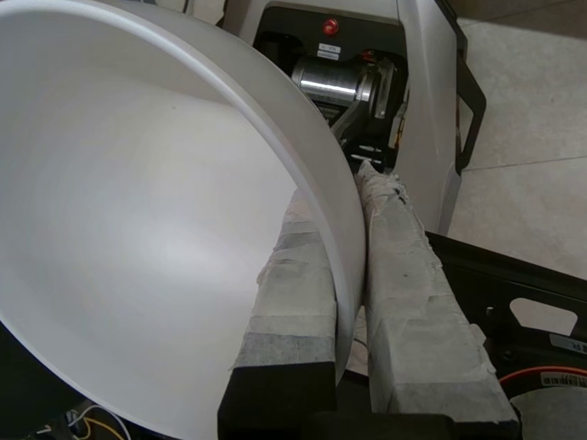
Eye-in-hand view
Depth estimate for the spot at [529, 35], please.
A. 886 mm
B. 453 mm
A.
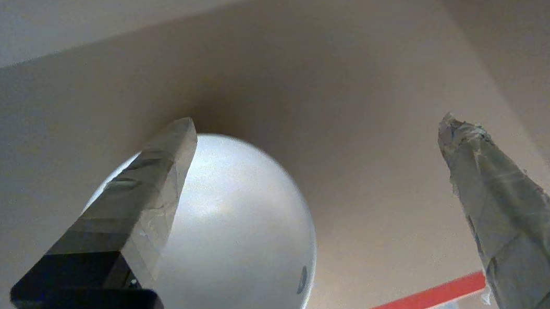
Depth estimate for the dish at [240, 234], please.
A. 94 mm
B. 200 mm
B.
